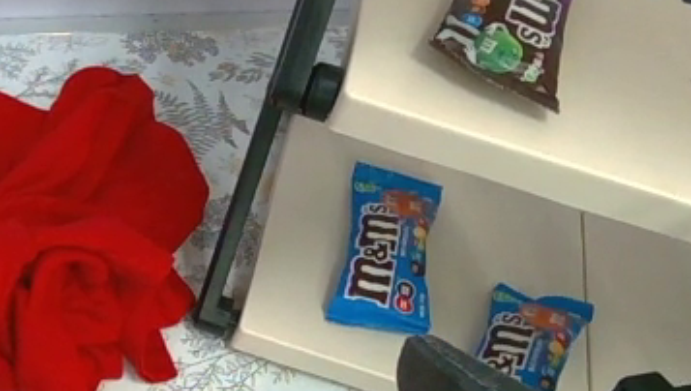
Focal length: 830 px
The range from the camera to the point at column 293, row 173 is 605 mm.
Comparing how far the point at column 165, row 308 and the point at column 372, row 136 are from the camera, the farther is the point at column 165, row 308.
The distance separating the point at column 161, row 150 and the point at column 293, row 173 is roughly 96 mm.
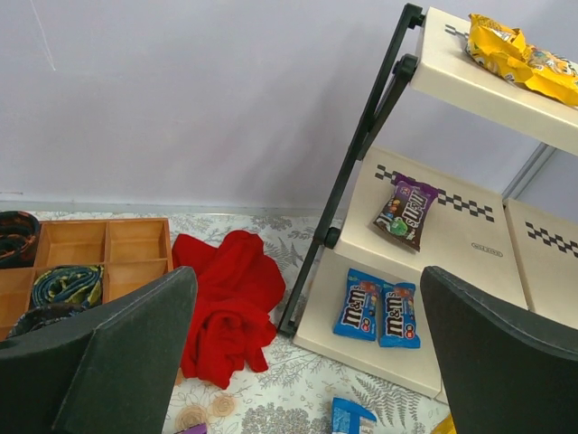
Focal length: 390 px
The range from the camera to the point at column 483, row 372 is 92 mm.
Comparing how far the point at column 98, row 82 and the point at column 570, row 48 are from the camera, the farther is the point at column 570, row 48.
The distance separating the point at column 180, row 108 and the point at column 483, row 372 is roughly 614 mm.
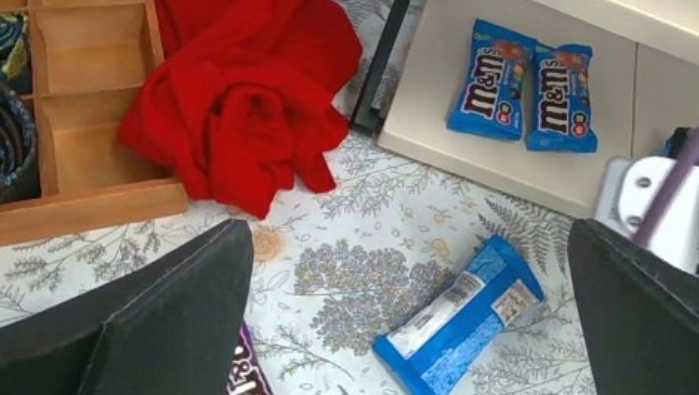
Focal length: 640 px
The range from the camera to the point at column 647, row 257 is 109 mm.
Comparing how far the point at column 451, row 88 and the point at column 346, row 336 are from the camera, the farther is the point at column 451, row 88.
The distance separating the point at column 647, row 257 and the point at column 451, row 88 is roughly 476 mm.
